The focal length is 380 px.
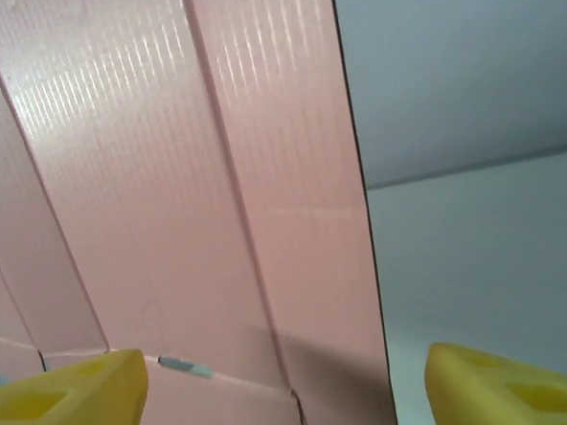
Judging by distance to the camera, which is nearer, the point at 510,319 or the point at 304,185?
the point at 304,185

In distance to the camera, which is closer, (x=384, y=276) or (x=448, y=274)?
(x=448, y=274)

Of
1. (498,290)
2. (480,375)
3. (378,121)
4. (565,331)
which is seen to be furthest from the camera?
(378,121)

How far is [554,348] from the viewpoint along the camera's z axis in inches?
12.19

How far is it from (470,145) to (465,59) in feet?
0.464

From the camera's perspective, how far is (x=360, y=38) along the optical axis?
548 millimetres

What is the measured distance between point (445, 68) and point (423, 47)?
0.041 metres

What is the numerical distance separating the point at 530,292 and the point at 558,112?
239mm

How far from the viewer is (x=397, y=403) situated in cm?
37.2

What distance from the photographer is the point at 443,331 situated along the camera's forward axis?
39.6cm

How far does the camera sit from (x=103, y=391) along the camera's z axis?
73 millimetres

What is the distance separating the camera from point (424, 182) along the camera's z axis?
0.640 m

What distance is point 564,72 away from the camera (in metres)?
0.420

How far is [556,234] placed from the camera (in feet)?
1.271

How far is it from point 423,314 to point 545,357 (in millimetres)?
134

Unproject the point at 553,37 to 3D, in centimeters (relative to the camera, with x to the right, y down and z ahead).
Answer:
(28.7, -18.6, 40.2)

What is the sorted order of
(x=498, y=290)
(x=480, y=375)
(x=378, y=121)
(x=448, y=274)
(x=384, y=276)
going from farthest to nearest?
(x=378, y=121) → (x=384, y=276) → (x=448, y=274) → (x=498, y=290) → (x=480, y=375)

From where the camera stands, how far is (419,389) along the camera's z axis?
1.199ft

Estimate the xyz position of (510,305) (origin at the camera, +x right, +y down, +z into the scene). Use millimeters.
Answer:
(222, 92, 365)

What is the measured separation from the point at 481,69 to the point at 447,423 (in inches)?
19.70

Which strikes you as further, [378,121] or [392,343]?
[378,121]

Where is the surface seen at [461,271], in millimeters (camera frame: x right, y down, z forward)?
(209, 69, 440)

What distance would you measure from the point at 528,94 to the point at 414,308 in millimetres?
298
